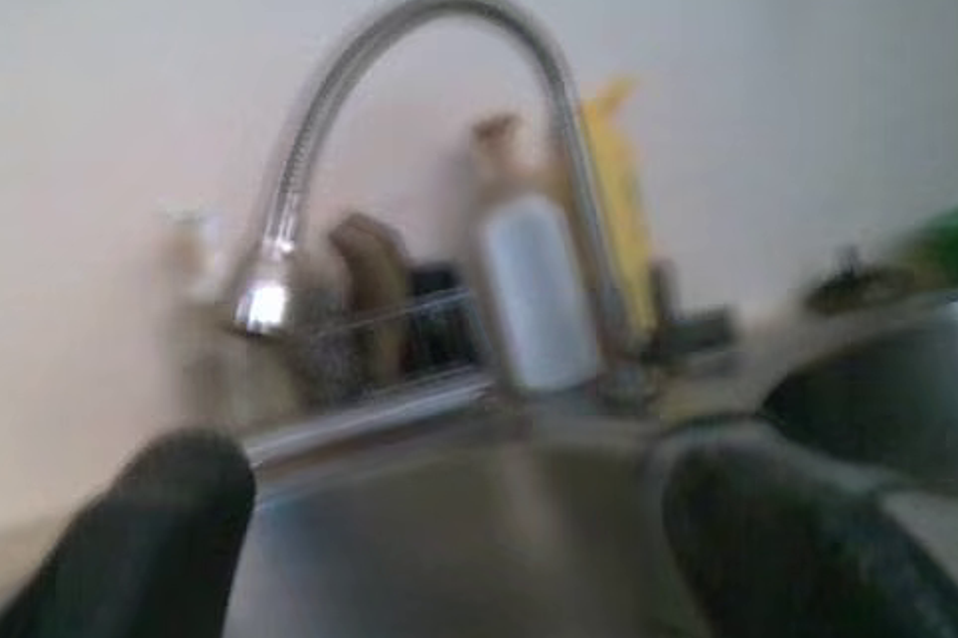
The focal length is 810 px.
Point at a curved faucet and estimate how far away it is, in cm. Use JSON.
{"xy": [261, 293], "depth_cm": 34.2}
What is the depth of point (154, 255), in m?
0.59
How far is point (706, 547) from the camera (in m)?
0.09
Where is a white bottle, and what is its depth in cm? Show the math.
Location: (531, 275)
Endpoints: (491, 120), (558, 388)
Size in pixels = sqrt((558 - 491)**2 + (388 - 120)**2) = 276 px
Real size ~ 18.9 cm
Distance = focal length * real size / size in pixels = 810 * 18.9 / 276 = 55.5 cm
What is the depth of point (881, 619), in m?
0.06
